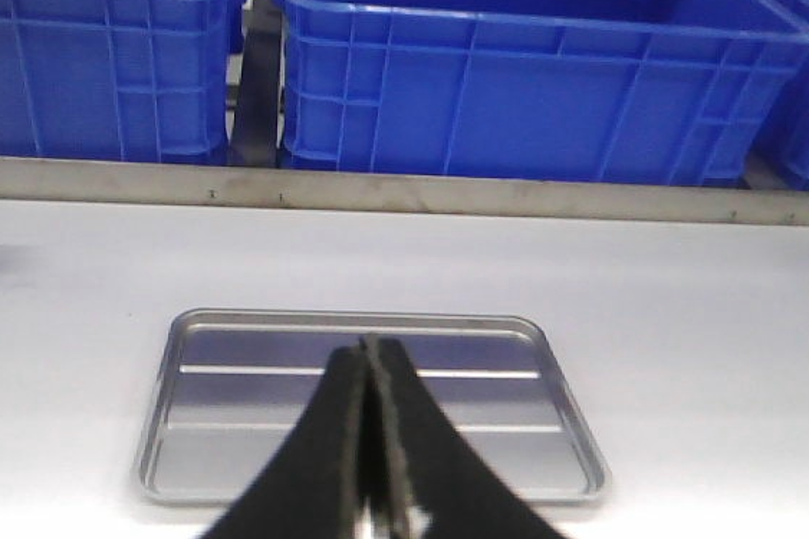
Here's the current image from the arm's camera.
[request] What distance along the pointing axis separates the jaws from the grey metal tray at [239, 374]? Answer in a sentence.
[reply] Measured along the approach axis, the fingertips are short of the grey metal tray by 10.0 in.
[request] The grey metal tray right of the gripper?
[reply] No
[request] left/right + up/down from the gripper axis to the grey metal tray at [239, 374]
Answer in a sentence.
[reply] To center the grey metal tray at [239, 374] on the tool axis, the gripper moves 2.9 in to the left and 6.6 in down.
